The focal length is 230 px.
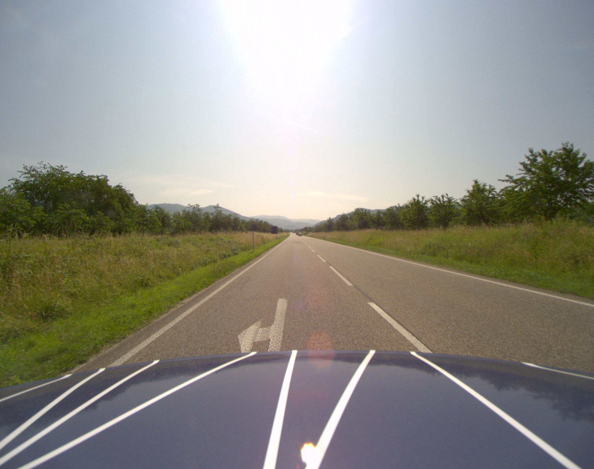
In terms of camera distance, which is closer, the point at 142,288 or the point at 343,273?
the point at 142,288

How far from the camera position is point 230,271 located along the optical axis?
34.0ft

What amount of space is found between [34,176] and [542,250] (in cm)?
5747

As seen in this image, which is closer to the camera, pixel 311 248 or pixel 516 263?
pixel 516 263

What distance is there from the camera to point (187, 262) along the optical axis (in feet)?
35.2

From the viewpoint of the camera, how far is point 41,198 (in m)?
34.7

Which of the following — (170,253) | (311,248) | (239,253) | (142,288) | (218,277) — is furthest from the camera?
(311,248)

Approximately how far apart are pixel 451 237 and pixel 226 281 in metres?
13.6

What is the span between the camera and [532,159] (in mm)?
19295

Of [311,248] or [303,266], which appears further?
[311,248]

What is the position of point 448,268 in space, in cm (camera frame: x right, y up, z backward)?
(637, -142, -974)

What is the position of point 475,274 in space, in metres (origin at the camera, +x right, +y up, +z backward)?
(6.37, -1.43, -8.29)

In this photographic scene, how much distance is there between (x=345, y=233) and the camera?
1727 inches

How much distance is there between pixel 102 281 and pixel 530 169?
28653mm

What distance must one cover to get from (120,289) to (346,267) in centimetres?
863

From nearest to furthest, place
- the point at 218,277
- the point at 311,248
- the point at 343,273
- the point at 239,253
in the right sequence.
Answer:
the point at 218,277
the point at 343,273
the point at 239,253
the point at 311,248

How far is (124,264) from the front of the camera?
7.96 metres

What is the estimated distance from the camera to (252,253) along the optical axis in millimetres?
20184

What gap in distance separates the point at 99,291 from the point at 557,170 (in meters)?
29.8

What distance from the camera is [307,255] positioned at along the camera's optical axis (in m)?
17.5

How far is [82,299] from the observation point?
551 centimetres

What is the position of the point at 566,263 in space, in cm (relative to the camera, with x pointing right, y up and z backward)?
(858, -92, -743)

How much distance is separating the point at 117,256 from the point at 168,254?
2.38 metres
